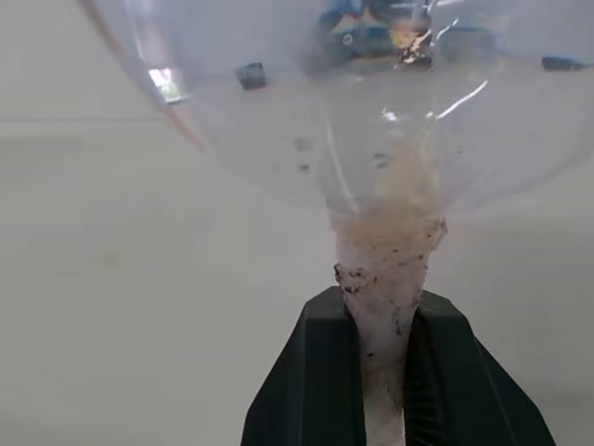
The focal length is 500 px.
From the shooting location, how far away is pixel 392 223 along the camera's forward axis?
0.07m

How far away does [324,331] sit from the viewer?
2.81 inches

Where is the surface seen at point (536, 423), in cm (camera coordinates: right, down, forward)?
(3.1, 2.6, 6.1)

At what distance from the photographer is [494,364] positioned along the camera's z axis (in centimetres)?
6.7

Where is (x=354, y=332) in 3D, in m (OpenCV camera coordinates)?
(0.008, 0.016, 0.073)

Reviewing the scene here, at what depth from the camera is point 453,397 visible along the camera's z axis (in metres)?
0.06

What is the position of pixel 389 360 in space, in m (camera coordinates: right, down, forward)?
(0.014, 0.021, 0.076)

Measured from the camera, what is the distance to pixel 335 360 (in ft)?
0.22

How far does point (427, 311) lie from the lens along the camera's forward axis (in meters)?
0.08

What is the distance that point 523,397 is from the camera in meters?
0.06

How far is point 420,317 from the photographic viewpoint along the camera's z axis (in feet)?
0.25

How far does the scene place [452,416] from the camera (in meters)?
0.06
